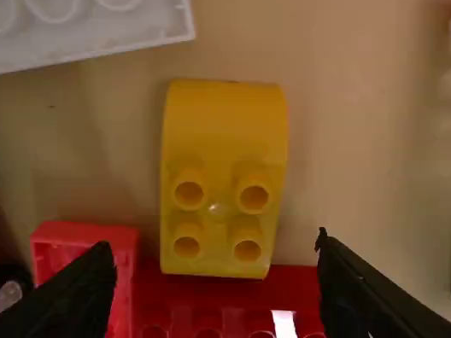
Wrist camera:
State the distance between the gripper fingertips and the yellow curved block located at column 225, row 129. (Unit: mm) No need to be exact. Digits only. 37
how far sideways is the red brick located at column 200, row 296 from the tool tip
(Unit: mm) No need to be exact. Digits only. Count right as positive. -5
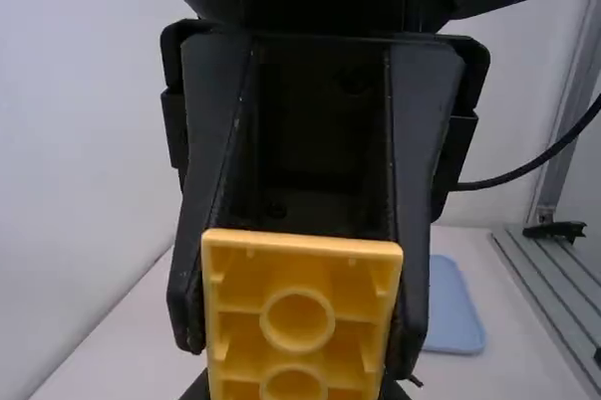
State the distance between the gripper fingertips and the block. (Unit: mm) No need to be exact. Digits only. 28
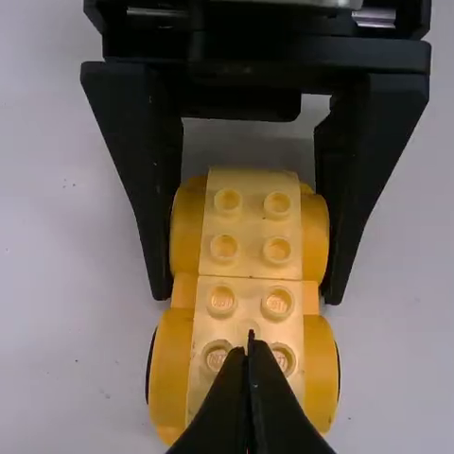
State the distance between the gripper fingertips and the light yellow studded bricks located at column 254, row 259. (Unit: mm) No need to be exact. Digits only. 32
